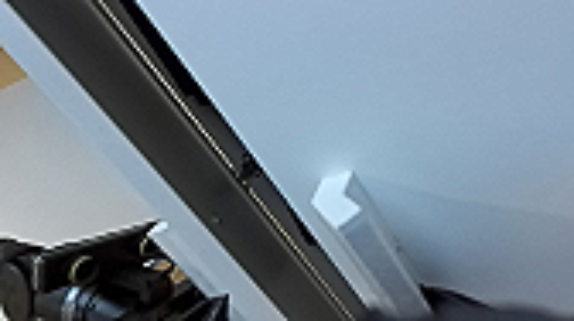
Input: Estimate depth: the spot at [97, 291].
[A] 157 millimetres
[B] 231 millimetres
[C] 341 millimetres
Output: B
Input: What's the distance from my viewpoint to the spot at [134, 278]?
[A] 232 millimetres
[B] 71 millimetres
[C] 420 millimetres
[D] 128 millimetres
Output: A
Input: Estimate the true distance between the spot at [70, 268] and the spot at [134, 278].
[A] 76 millimetres
[B] 130 millimetres
[C] 45 millimetres
Output: C
Input: What distance is the spot at [59, 264] from the camera at?
[A] 97 millimetres
[B] 208 millimetres
Output: B
Input: How far does the spot at [70, 268] lie from the point of view of this shot?
[A] 350 millimetres
[B] 212 millimetres
Output: B
Input: Depth of the spot at [104, 278] from the viewer?
[A] 139 millimetres
[B] 233 millimetres
[C] 650 millimetres
[D] 389 millimetres
Output: B
Input: What's the distance between the spot at [66, 261] and the spot at [97, 291]?
[A] 18 millimetres
[B] 38 millimetres
[C] 8 millimetres
Output: B
Input: how far between the spot at [104, 278] and the spot at [97, 274]
Output: 8 millimetres
